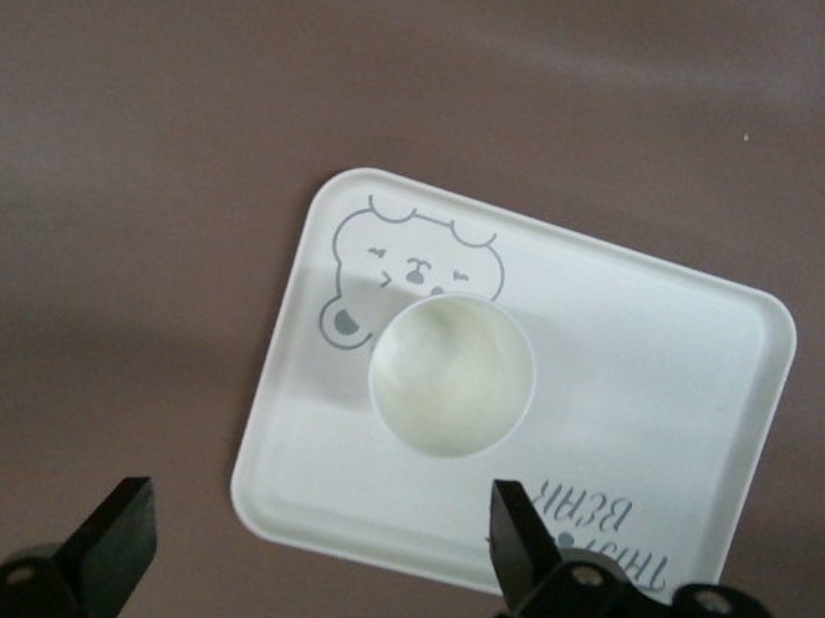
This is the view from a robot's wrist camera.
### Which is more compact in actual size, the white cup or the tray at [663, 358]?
white cup

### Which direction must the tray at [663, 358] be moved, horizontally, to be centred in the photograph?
left

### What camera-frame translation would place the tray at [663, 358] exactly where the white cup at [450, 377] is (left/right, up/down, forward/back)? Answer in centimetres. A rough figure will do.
left 13, down 1, back 1

